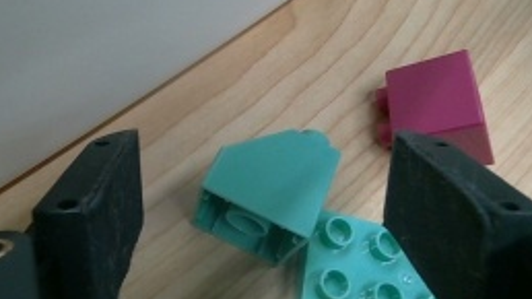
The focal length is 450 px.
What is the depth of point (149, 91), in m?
0.151
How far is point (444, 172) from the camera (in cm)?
7.9
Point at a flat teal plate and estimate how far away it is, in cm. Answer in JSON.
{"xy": [372, 283], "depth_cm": 13.3}
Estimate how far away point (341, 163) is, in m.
0.163
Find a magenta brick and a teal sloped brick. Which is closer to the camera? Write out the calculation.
Magenta brick: pixel (438, 102), depth: about 15.3 cm
Teal sloped brick: pixel (269, 190), depth: about 11.9 cm
Compare the depths: 11.9 < 15.3
Answer: teal sloped brick
